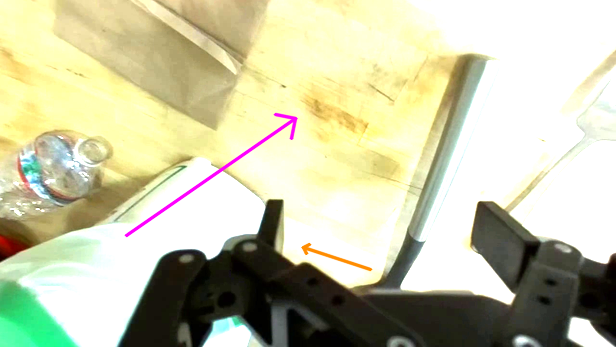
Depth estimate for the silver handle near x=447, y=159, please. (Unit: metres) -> I'd estimate 0.270m.
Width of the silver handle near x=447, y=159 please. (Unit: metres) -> Approximately 0.020m.
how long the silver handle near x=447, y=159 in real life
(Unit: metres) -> Looks like 0.160m.
